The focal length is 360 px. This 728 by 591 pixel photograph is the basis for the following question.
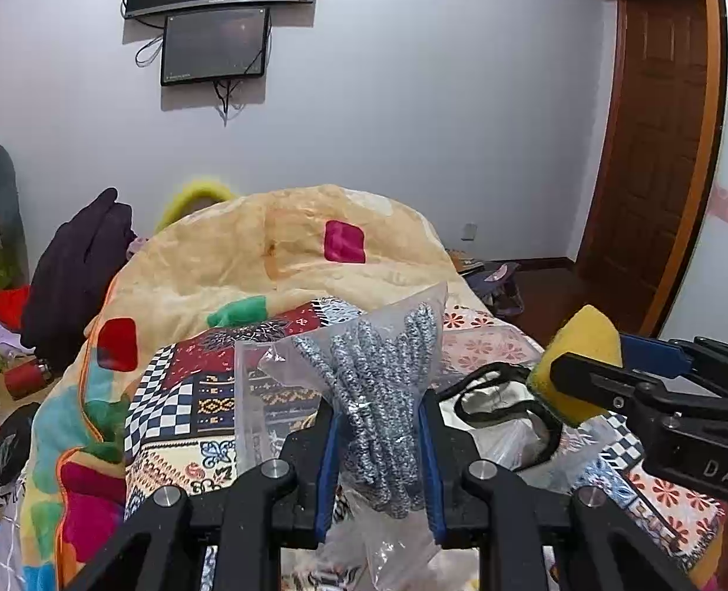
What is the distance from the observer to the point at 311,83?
124.2 cm

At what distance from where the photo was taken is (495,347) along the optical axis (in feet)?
1.65

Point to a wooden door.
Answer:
[656, 165]

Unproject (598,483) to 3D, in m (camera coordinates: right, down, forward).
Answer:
(0.211, 0.170, 0.245)

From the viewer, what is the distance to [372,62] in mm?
1261

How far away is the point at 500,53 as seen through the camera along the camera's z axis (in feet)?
4.48

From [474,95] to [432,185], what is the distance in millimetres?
494

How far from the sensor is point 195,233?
660mm

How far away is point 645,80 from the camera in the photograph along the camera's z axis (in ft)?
4.24

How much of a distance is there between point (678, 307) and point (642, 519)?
1.16 meters

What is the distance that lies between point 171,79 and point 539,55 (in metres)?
1.71

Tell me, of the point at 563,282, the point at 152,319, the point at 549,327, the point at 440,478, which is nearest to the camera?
the point at 440,478

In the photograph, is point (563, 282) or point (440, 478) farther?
point (563, 282)

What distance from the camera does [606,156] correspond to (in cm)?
172.4

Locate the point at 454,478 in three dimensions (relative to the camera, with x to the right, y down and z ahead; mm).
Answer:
(20, 42, 74)

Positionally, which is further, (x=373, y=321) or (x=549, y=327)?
(x=549, y=327)

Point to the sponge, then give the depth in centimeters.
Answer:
(580, 341), 14.3 centimeters

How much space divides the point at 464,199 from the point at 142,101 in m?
1.53

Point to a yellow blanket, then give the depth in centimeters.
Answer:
(275, 259), 65.1 centimeters

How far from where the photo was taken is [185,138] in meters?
1.19
